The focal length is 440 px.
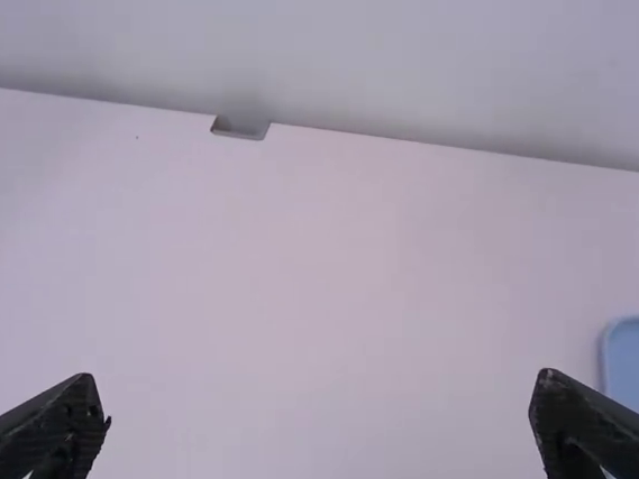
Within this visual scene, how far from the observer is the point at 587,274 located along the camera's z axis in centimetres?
37.9

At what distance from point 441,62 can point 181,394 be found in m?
0.376

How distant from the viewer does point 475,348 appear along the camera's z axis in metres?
0.345

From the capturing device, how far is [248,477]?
29.9cm

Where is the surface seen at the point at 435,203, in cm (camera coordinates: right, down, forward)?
(11.2, -3.5, 42.9)

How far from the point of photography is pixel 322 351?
0.347 m

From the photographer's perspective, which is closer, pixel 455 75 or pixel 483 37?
pixel 483 37

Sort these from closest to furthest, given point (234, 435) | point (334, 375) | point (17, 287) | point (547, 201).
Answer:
point (234, 435) → point (334, 375) → point (17, 287) → point (547, 201)

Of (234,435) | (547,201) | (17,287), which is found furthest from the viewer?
(547,201)

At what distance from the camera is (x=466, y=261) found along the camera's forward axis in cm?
39.0

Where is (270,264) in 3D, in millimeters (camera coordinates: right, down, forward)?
(-44, 22, 395)

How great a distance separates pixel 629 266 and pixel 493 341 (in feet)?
0.484

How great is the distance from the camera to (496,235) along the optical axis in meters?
0.406

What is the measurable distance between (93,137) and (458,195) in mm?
409

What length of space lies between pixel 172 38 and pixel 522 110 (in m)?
0.377

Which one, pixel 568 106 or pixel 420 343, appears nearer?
pixel 420 343

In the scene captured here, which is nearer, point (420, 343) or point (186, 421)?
point (186, 421)

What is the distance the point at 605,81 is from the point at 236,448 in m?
0.443

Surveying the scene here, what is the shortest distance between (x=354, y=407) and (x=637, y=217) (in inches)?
12.63

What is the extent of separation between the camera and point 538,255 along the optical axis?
15.41 inches

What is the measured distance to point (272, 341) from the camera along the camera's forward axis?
35.4cm

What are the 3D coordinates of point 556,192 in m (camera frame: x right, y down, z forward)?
(0.233, -0.046, 0.433)

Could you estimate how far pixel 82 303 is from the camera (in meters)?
0.378
